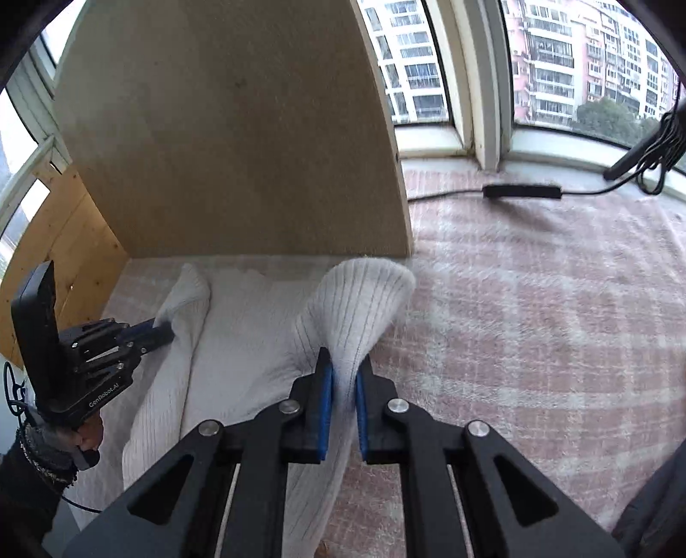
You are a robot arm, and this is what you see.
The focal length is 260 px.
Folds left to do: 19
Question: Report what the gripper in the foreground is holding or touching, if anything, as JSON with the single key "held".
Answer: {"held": "white ribbed fabric"}

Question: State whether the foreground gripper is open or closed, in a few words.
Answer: Partly open, around some fabric

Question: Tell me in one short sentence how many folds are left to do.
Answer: There are 19 folds left to do.

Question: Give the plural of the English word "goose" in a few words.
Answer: The plural is "geese"

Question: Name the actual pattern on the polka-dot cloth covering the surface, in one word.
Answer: Plaid

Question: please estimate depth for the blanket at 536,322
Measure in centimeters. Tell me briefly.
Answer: Depth: 12.6 cm.

